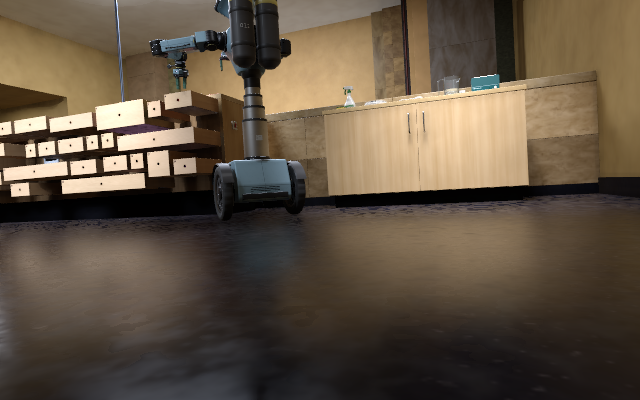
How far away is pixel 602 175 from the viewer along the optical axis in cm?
288.9

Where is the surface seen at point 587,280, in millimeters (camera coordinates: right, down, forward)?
(425, 128, 628)

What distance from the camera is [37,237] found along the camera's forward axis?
2074mm

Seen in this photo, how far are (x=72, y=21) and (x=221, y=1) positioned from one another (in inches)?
257.56

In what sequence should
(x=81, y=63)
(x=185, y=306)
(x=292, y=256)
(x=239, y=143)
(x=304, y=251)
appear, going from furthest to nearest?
(x=81, y=63) → (x=239, y=143) → (x=304, y=251) → (x=292, y=256) → (x=185, y=306)

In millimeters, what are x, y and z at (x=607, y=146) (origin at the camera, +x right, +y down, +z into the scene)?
(2009, -374, 2762)

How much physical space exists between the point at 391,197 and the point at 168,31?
23.102ft

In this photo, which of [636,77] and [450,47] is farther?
[450,47]

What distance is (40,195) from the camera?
145.48 inches

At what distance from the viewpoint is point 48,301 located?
2.309ft

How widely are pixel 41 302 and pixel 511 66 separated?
309.14 inches

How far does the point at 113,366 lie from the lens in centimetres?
41.3

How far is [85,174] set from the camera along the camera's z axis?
3.228 metres

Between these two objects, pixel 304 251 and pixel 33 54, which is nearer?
pixel 304 251

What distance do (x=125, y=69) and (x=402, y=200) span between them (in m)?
8.904

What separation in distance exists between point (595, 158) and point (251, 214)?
8.515 feet

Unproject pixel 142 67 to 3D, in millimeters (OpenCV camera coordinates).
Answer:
(-4092, -3054, 9112)

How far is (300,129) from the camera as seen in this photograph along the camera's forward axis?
12.232ft

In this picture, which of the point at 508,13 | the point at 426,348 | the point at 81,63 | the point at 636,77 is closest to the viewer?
the point at 426,348

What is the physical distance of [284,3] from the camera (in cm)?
709.7

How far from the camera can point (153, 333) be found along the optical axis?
50.6 cm

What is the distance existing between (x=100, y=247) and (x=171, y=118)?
177.4 centimetres

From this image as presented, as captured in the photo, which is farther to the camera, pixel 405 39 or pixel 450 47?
pixel 405 39
